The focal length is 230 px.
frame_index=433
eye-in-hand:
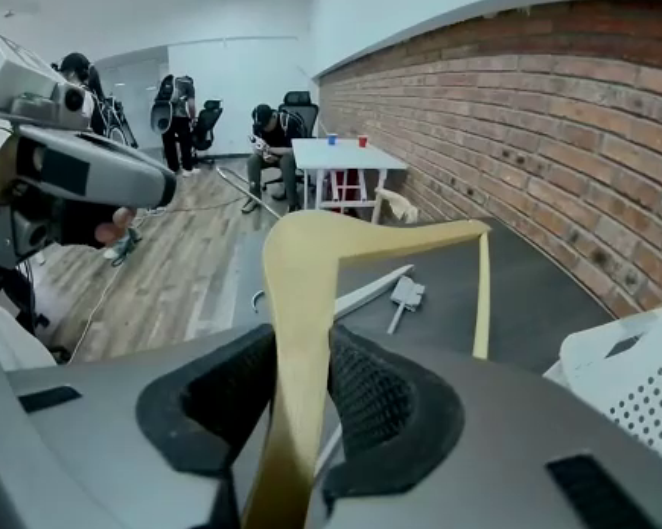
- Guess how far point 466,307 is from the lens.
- 41.5cm
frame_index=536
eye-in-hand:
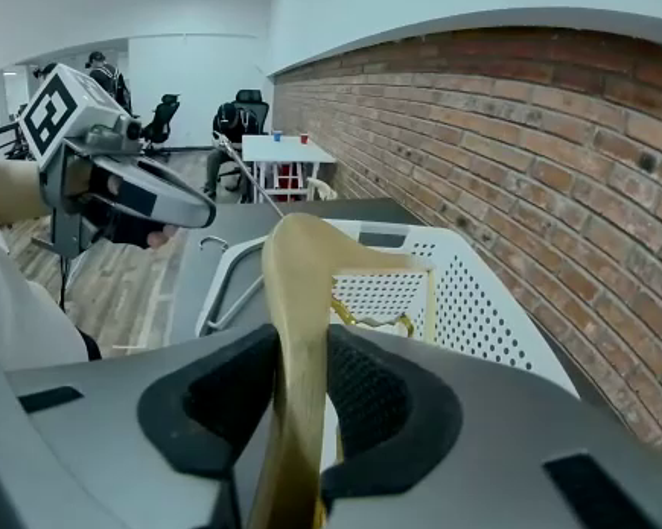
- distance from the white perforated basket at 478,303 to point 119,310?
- 163.0cm
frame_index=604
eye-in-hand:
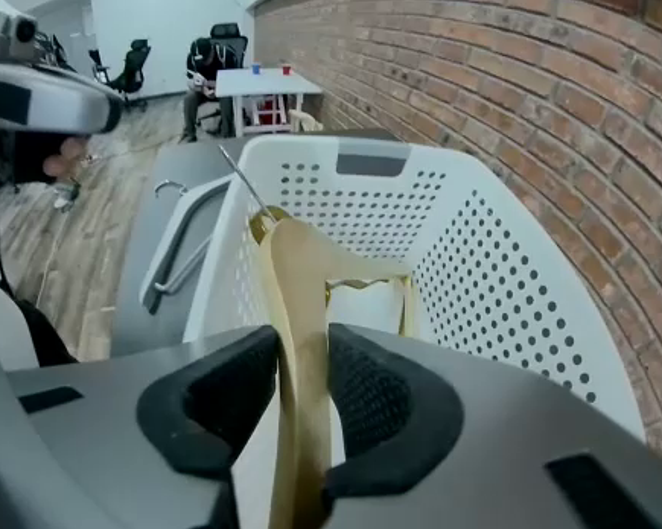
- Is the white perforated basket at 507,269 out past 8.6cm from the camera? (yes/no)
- yes
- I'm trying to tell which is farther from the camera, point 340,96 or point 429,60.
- point 340,96
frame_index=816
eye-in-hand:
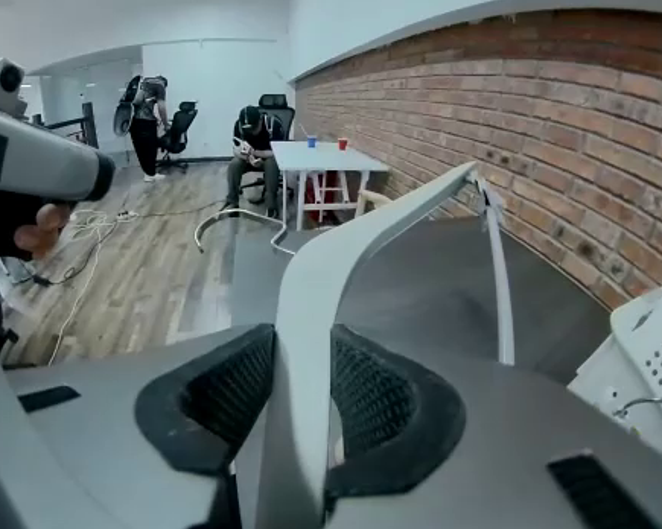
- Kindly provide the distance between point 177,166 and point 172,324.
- 321.6cm
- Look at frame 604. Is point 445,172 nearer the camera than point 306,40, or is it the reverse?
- point 445,172
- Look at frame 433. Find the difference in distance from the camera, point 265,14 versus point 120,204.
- 204.3cm
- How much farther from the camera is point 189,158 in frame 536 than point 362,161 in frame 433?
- 188.8cm
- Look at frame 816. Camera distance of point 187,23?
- 185.1cm
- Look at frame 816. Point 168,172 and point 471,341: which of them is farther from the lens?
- point 168,172
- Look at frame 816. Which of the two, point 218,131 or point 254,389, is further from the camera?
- point 218,131
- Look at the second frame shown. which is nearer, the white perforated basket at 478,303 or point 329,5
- the white perforated basket at 478,303
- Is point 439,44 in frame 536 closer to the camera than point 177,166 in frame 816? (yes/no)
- yes
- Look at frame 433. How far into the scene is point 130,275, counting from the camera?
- 129.9cm
